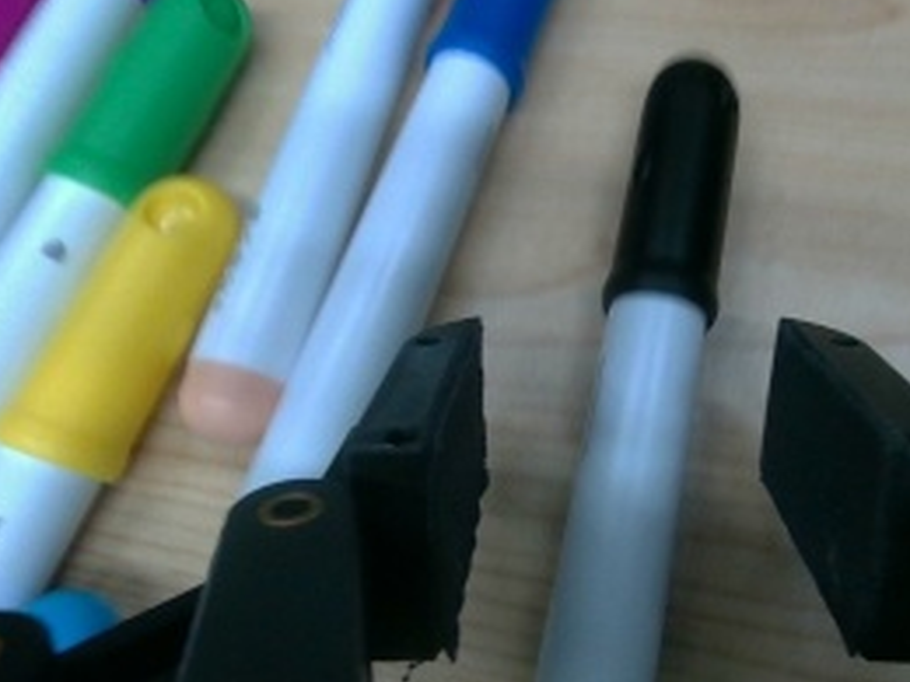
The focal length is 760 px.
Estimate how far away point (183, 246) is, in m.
0.11
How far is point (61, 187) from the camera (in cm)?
11.6
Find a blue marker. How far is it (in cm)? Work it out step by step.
Position in the image: (414, 229)
Endpoints: (371, 193), (461, 232)
Size in pixels = √((461 - 371)² + (232 - 193)²) = 98 px
Physical size ≈ 1.5 cm
Depth = focal length · physical size / size in pixels = 760 · 1.5 / 98 = 11.6 cm
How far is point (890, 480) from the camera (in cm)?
6.7
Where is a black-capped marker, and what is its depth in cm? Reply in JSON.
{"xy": [635, 456], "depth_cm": 10.1}
